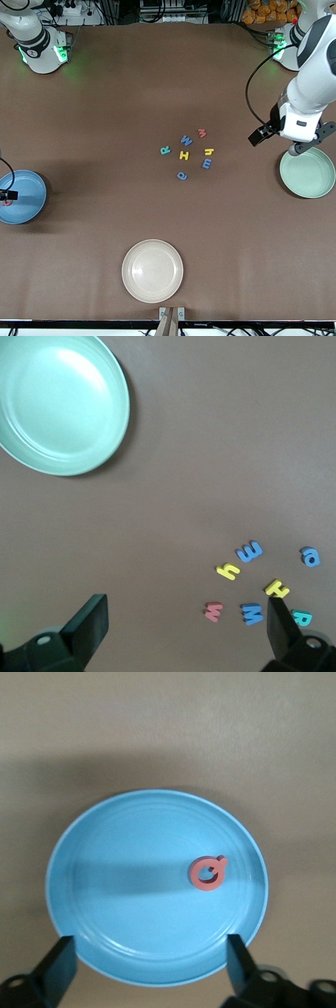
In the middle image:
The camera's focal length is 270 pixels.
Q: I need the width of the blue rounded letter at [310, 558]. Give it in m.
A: 0.029 m
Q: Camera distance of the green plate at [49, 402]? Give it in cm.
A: 37.7 cm
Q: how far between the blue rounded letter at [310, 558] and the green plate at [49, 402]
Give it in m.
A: 0.465 m
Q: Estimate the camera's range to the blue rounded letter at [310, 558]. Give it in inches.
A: 17.9 in
